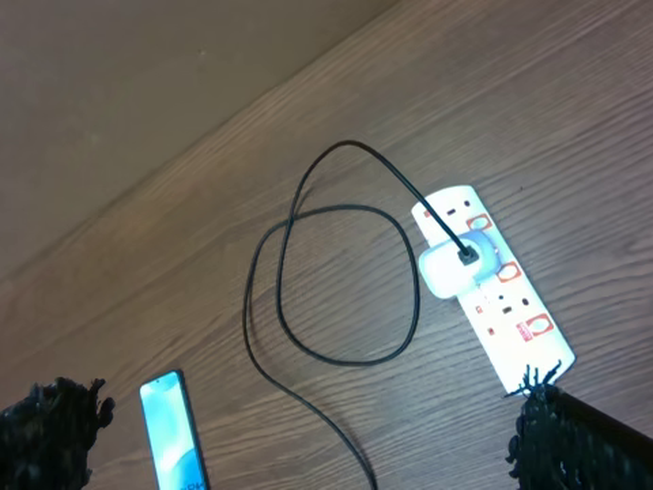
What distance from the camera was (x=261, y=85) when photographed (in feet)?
1.97

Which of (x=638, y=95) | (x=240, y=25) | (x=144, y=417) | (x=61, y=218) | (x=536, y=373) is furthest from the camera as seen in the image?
(x=61, y=218)

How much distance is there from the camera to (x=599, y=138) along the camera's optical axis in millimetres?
435

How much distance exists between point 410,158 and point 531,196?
5.35 inches

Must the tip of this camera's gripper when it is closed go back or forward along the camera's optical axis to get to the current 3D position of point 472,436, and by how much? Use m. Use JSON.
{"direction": "forward", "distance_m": 0.338}

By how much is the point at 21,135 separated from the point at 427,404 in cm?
57.7

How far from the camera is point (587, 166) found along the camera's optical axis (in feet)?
1.43

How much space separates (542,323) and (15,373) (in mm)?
814

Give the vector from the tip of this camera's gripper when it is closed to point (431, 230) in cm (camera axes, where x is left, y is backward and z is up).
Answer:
(-11.2, -36.4, 4.9)

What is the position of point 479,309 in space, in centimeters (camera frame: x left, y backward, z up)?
(-14.6, -42.8, -6.2)

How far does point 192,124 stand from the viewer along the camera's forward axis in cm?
62.0

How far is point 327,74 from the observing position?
580 millimetres

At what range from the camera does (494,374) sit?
1.425 feet

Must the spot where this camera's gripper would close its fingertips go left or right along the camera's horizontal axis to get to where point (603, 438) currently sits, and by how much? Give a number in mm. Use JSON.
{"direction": "right", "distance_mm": 48}

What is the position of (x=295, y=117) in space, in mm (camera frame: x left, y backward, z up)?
(41, -588, 170)

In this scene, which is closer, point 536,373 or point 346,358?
point 536,373

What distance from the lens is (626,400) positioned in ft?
1.27

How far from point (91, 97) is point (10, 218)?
283 mm

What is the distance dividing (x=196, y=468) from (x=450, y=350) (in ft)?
1.14

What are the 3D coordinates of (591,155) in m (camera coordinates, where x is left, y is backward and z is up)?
(-0.257, -0.435, 0.087)

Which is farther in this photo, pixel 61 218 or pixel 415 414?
pixel 61 218

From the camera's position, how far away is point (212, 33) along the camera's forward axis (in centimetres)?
50.3

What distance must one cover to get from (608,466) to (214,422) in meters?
0.55

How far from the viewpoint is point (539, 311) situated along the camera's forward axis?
0.41 meters

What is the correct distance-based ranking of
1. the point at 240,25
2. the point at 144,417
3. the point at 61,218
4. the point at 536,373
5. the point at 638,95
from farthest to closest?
the point at 61,218, the point at 144,417, the point at 240,25, the point at 638,95, the point at 536,373

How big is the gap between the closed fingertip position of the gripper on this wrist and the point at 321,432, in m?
0.44

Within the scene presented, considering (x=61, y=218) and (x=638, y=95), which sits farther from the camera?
(x=61, y=218)
